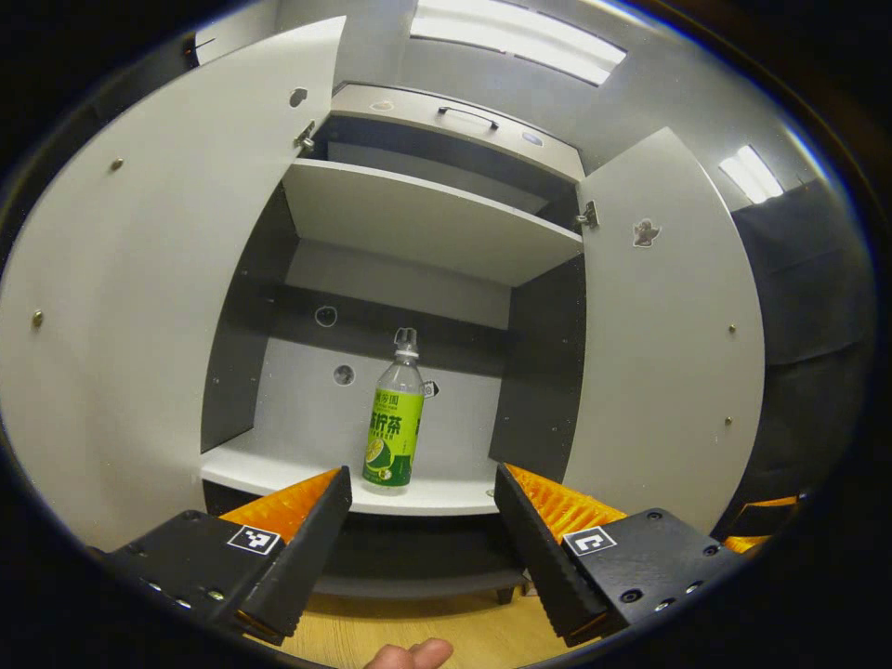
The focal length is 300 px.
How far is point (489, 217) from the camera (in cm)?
38.5
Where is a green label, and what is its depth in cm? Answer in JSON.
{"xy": [396, 414], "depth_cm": 31.0}
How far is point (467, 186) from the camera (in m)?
0.507
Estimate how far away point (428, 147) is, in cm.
40.8
